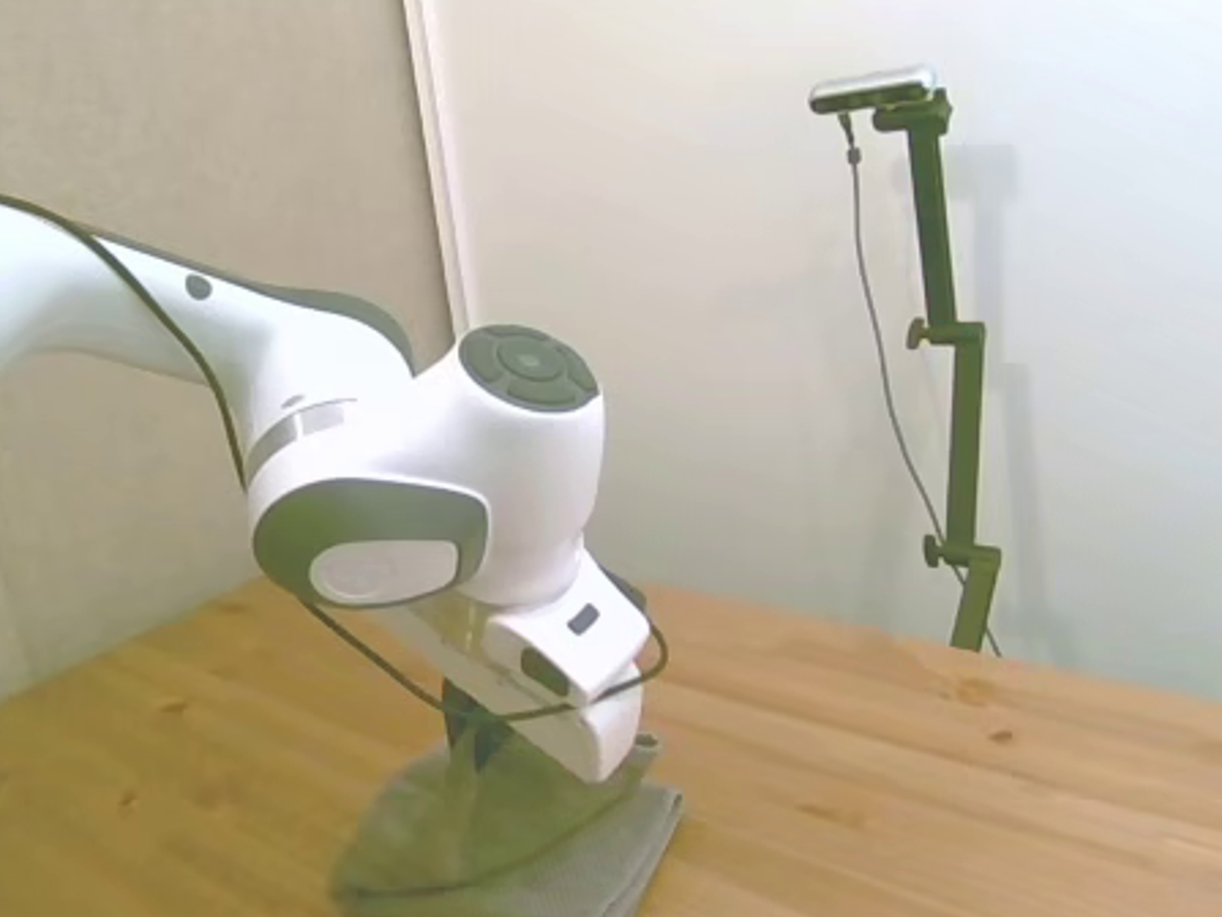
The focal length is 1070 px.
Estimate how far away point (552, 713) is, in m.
0.61
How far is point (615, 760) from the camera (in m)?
0.60
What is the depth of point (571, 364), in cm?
51.0
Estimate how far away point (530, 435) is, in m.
0.49
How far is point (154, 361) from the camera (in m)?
0.54
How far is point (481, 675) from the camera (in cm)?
64.1
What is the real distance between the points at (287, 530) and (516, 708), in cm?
21.8
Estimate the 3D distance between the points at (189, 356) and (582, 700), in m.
0.27
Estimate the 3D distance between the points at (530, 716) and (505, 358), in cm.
24.1
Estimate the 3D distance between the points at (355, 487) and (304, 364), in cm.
8.8
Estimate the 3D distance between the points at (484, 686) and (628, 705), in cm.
10.0
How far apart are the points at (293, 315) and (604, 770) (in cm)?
30.4
